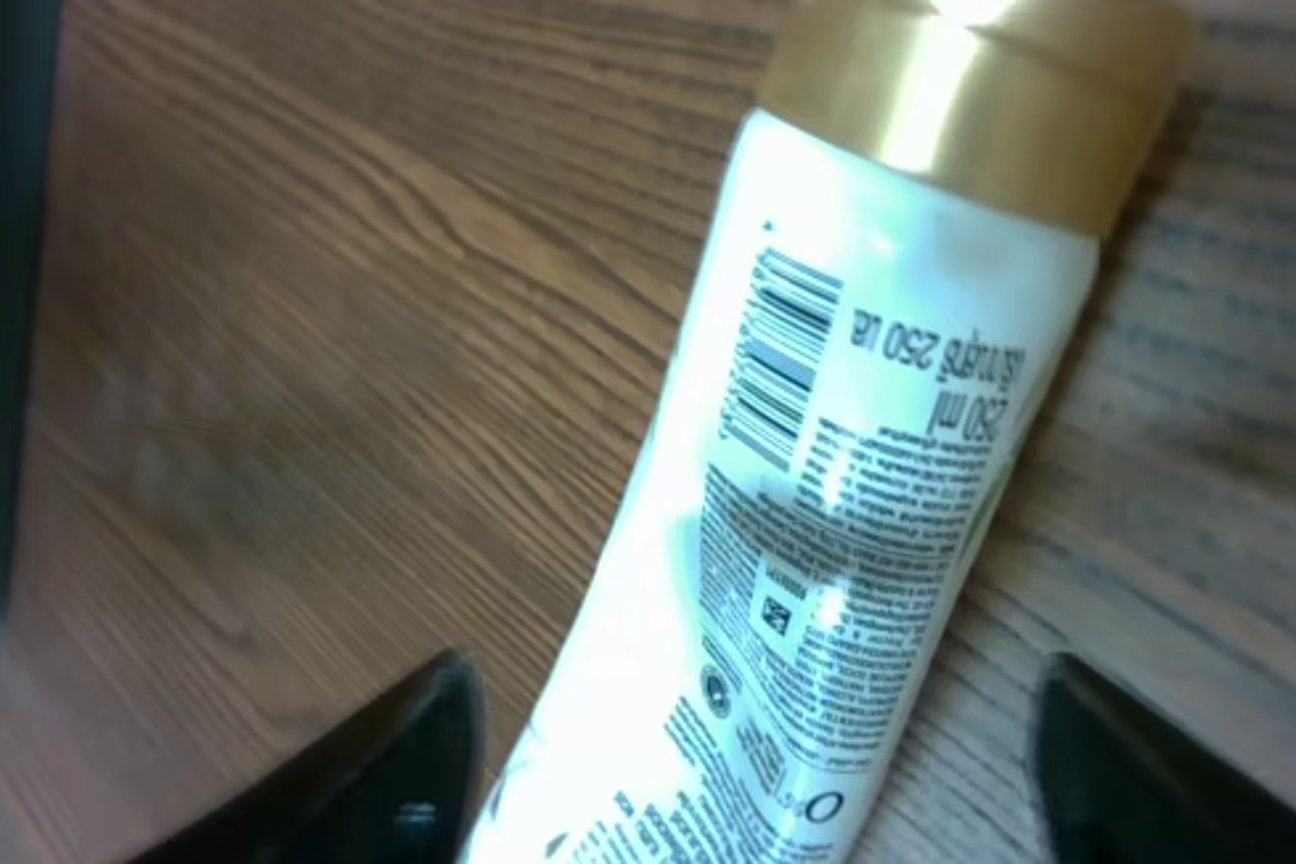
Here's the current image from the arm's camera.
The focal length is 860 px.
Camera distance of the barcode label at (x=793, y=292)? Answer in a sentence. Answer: Seen from the camera, the barcode label at (x=793, y=292) lies at a depth of 0.100 meters.
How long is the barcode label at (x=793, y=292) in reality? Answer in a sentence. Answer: The estimate for the length of the barcode label at (x=793, y=292) is 0.025 meters.
